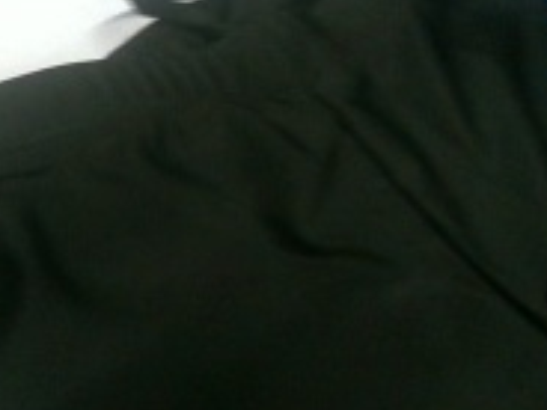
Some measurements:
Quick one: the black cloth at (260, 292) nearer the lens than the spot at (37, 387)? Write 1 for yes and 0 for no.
0

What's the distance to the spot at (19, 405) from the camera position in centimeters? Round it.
16 cm

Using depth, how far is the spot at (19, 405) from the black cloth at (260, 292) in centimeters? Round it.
7 cm

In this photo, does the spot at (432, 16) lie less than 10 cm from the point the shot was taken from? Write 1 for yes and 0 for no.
0

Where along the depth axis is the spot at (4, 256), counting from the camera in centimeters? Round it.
18 cm

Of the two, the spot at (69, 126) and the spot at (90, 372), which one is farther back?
the spot at (69, 126)

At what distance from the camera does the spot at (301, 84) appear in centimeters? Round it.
23 cm

